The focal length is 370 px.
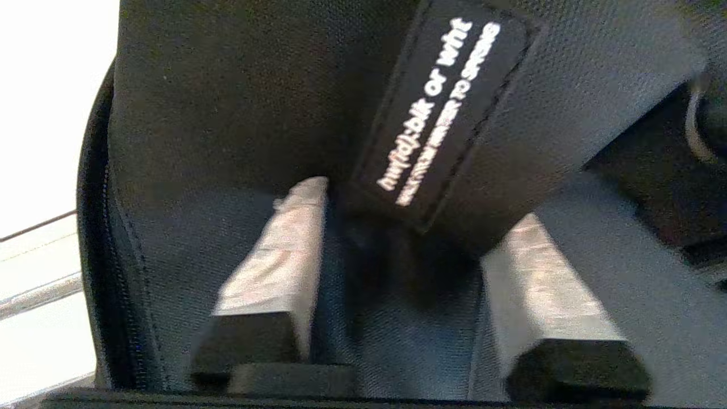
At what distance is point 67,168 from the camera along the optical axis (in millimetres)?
151

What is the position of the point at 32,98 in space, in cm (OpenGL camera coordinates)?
(-13.5, 4.5, -14.8)

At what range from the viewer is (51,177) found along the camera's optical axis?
151 millimetres

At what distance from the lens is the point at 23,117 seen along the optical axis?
5.83 inches

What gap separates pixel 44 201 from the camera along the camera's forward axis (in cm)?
15.2

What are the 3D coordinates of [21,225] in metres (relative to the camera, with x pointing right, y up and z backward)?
(-0.145, -0.007, -0.154)

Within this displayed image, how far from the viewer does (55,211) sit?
0.153 meters

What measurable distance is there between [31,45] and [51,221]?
72 mm

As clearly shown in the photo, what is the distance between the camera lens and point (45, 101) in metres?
0.147

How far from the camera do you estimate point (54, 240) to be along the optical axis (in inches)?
6.12

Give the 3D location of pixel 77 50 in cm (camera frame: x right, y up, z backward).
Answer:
(-11.5, 6.4, -14.6)

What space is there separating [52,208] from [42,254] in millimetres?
22

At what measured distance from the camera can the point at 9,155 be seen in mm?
149

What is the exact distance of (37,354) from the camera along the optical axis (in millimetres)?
163
